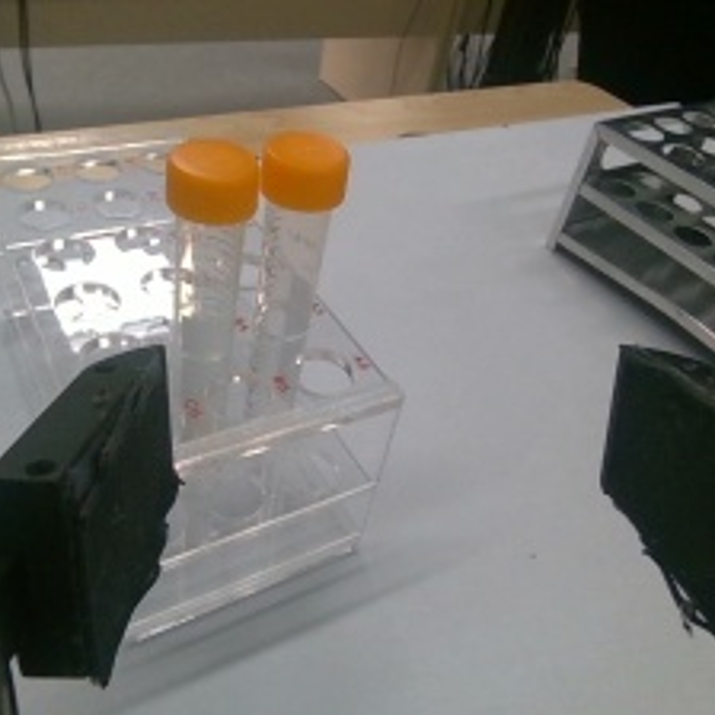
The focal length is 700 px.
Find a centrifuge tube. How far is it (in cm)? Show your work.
Position in the image: (308, 161)
Edges: (291, 399), (307, 135)
Span in the image = sqrt((307 - 291)^2 + (399 - 135)^2) = 264 px
Real span: about 6.4 cm
Depth = focal length * real span / span in the image = 700 * 6.4 / 264 = 17.0 cm
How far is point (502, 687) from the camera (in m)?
0.202
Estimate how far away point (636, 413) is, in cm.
9.5
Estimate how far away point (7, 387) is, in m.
0.259
